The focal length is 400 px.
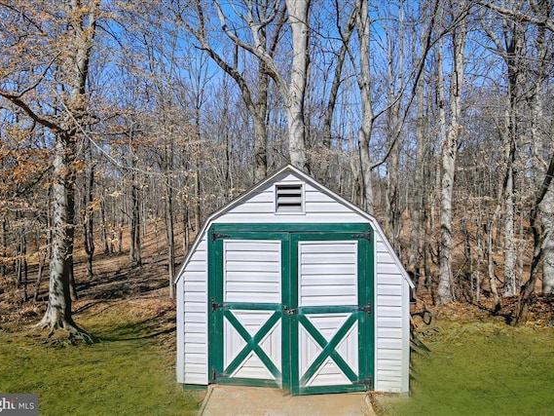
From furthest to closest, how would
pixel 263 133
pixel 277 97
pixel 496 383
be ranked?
pixel 277 97, pixel 263 133, pixel 496 383

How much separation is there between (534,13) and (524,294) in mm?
5249

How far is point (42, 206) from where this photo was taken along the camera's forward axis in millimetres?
7588

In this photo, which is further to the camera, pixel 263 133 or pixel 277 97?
pixel 277 97

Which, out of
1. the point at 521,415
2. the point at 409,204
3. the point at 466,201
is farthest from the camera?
the point at 409,204

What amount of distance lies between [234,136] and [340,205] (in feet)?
41.6

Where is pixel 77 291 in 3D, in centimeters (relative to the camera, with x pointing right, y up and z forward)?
(-691, -290, 1399)

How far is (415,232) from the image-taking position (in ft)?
46.4

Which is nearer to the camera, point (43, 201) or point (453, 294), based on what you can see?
point (43, 201)

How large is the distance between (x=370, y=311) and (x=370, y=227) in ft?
3.56

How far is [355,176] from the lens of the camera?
34.2ft

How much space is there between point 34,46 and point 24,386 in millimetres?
5131

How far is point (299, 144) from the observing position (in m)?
8.06

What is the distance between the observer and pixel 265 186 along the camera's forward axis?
17.4 feet

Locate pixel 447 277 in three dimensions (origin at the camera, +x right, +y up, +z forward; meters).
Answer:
(4.55, -1.85, 10.65)

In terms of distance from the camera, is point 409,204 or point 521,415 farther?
point 409,204

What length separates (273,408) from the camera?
4.77 metres

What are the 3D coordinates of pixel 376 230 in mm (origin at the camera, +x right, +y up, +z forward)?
(1295, -292, 5209)

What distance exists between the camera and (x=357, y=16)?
915 centimetres

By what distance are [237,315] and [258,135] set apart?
601 cm

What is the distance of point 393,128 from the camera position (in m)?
13.6

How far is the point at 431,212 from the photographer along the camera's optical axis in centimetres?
1485

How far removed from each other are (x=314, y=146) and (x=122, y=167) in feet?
17.0
